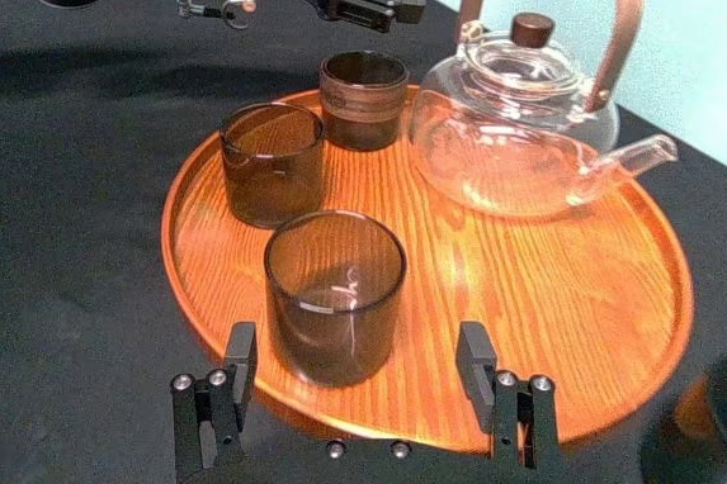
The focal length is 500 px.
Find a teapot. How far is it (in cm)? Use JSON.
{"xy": [513, 129], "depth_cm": 31.6}
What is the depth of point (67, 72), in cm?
51.4
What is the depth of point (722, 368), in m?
0.20
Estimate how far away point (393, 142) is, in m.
0.42
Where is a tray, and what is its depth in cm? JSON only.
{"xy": [581, 297], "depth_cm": 29.3}
